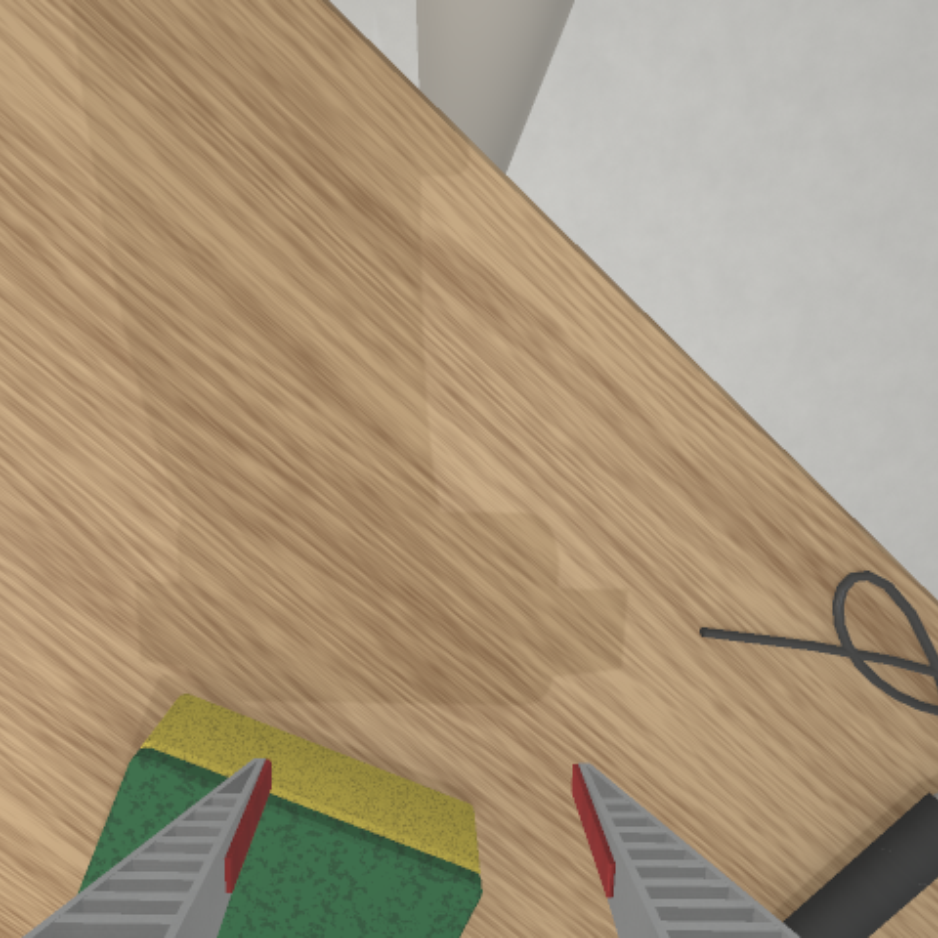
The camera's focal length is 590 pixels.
Question: Relative to the gripper, how far over to the left or right is the marker at pixel (903, 858)? Measure in m. Format: JSON Use signs: + is right.
Answer: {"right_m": 0.158}

Question: Vertically, in the gripper's view, how far is the marker at pixel (903, 858) from the jaws' center line? Measure in m. Format: JSON Positive means down.
Answer: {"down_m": 0.055}

Question: how far should the hand go to the side and up or down to be in front of the sponge at pixel (311, 835)
Measure in m. Format: JSON Positive means right and down.
Answer: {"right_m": -0.031, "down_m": 0.026}

Question: right shift needed to reach the spot at pixel (126, 94)? Format: JSON
Answer: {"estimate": false}

Question: What's the offset between my fingertips and the spot at pixel (73, 444), per axis of my own frame? Measure in m. Format: JSON Positive means right and down and forward.
Answer: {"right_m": -0.108, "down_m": -0.081, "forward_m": 0.044}

Question: For the gripper to line up with the spot at pixel (126, 94), what vertical move in the end effector's frame is needed? Measure in m. Format: JSON Count down as positive.
Answer: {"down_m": -0.180}

Question: Advance the TCP 0.02 meters along its approach direction: would it remain short of the sponge at pixel (311, 835)? Format: JSON
Answer: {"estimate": false}

